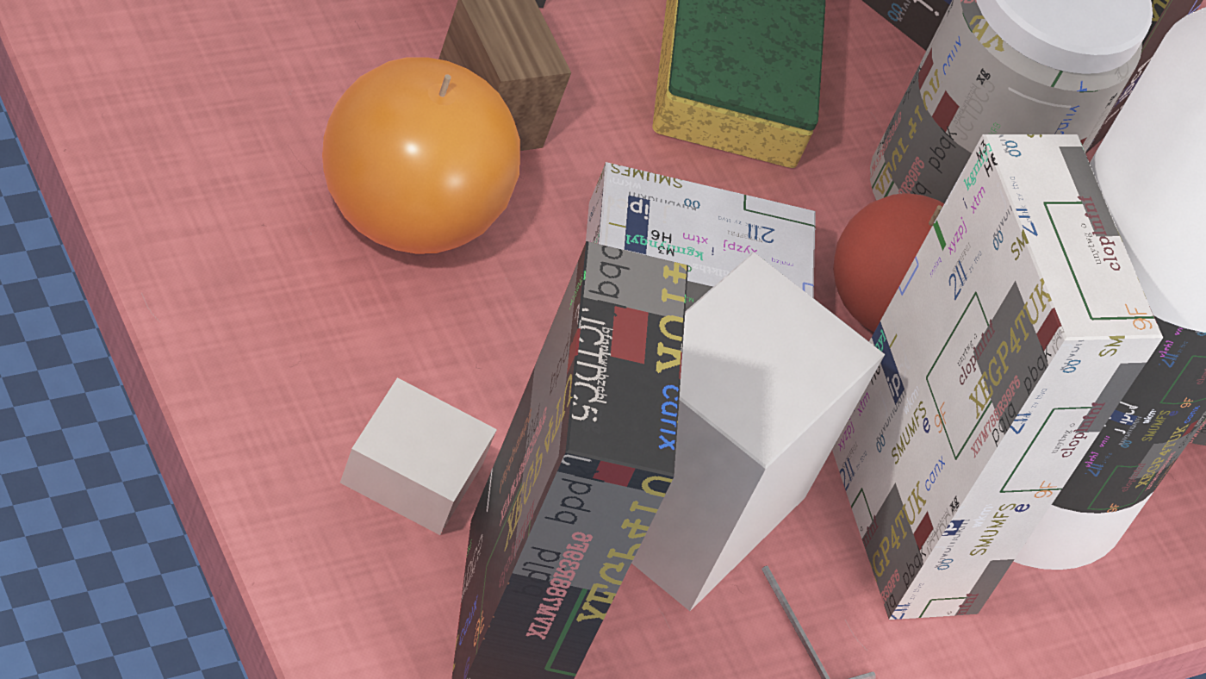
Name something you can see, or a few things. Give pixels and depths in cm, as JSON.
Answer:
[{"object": "block", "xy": [512, 60], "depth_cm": 121.5}]

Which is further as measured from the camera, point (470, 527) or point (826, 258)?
point (826, 258)

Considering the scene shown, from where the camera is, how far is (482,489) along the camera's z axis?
3.732 ft

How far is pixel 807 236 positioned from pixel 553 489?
30.0 cm

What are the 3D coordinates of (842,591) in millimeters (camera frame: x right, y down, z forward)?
(92, 97, 1154)

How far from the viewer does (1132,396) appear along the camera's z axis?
1101 millimetres

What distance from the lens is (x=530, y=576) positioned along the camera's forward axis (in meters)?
0.996

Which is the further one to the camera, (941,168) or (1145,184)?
(941,168)

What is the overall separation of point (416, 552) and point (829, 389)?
16.5cm

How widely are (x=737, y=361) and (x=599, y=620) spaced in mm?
123

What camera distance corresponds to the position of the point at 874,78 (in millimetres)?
1336

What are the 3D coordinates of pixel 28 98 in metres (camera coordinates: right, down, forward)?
(-0.230, -0.097, 1.198)

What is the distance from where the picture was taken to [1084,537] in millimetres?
1173

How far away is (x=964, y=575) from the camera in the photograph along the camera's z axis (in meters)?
1.135

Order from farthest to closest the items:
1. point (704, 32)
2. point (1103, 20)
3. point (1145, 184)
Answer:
point (704, 32) > point (1103, 20) > point (1145, 184)

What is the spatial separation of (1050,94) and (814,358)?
17.5 centimetres

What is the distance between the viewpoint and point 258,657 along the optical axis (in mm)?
1077

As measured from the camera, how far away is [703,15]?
4.216 feet
